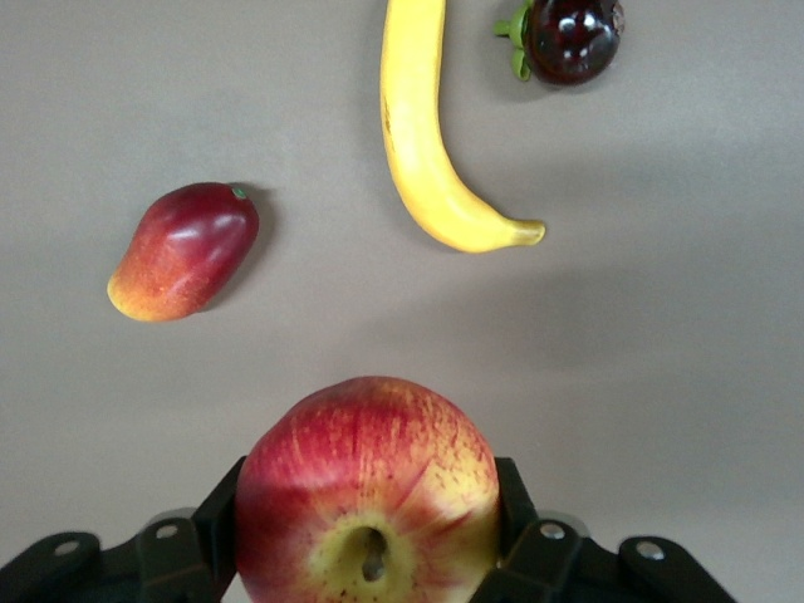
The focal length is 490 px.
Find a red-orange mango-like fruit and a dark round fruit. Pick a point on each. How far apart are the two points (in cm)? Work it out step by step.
Red-orange mango-like fruit: at (185, 250), depth ~ 30.8 cm
Dark round fruit: at (573, 39), depth ~ 27.1 cm
Difference across the image ~ 26.0 cm
Depth difference = 30.8 - 27.1 = 3.7 cm
Straight-line distance = sqrt(difference across the image**2 + depth difference**2) = sqrt(26.0**2 + 3.7**2) = 26.3 cm
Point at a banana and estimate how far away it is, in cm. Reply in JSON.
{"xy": [427, 138], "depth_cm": 30.0}
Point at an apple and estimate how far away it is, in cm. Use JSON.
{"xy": [367, 496], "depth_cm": 11.6}
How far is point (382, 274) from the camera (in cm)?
36.1
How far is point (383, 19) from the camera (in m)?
0.318
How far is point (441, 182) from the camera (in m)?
0.307
